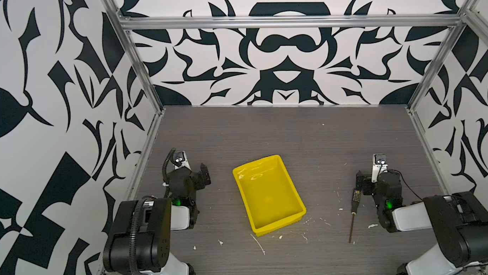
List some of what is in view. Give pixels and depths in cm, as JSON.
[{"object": "yellow plastic bin", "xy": [270, 200], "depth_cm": 95.5}, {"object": "aluminium frame crossbar", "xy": [120, 22], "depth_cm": 93.5}]
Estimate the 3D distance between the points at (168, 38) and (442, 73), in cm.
108.2
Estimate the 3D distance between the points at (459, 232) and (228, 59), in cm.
93.9
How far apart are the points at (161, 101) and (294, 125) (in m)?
0.639
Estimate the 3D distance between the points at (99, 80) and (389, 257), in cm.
107.7
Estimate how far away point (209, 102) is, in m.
1.275
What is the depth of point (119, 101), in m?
0.991
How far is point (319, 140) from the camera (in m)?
1.136
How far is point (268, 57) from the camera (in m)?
1.086
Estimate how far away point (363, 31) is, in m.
1.005
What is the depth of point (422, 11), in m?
0.947
